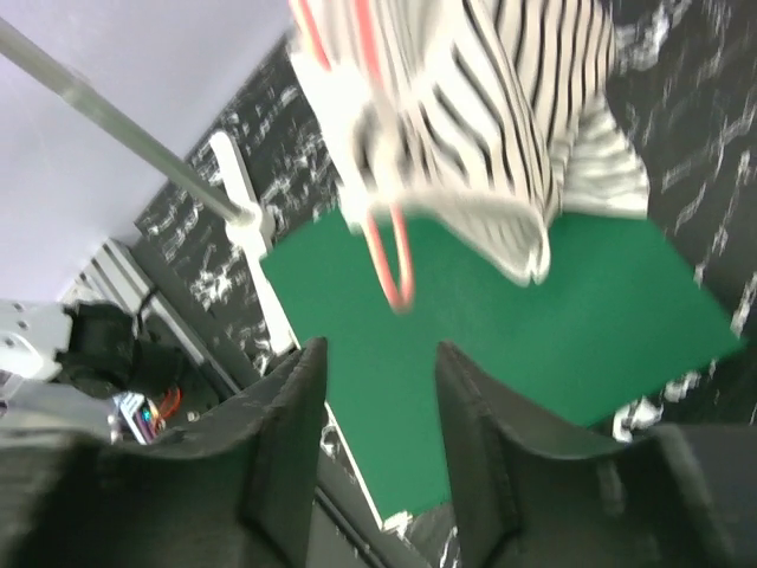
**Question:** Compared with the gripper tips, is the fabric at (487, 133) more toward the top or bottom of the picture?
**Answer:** top

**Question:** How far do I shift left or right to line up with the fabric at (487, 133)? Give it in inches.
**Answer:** right by 1.9

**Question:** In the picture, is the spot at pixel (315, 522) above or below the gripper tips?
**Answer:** below

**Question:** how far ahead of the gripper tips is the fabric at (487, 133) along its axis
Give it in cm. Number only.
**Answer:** 10.2

